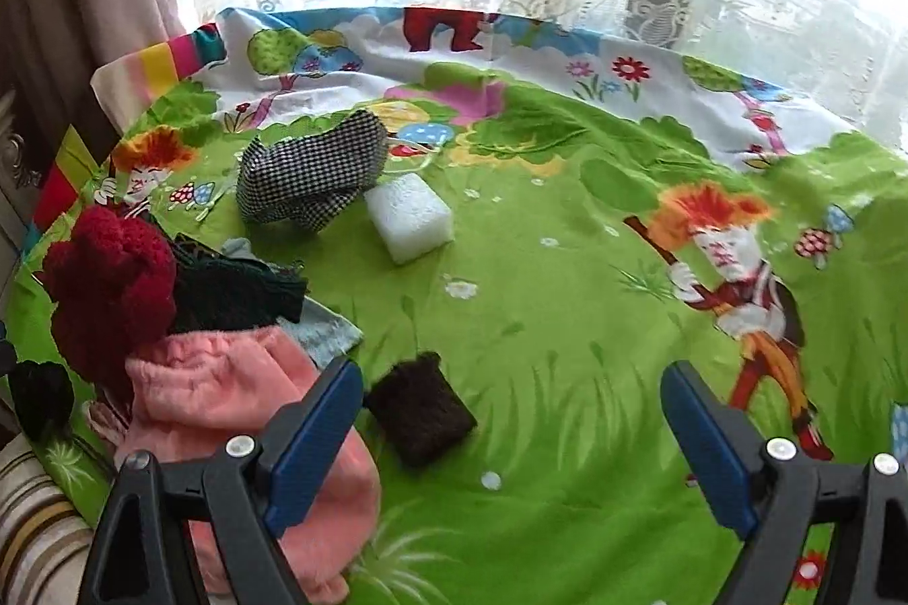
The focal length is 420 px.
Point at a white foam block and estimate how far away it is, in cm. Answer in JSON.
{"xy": [414, 221], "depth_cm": 27.2}
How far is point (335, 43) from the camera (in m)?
0.483
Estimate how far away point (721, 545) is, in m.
0.163
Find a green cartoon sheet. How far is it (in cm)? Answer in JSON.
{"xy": [649, 208], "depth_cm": 32.7}
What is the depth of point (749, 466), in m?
0.063
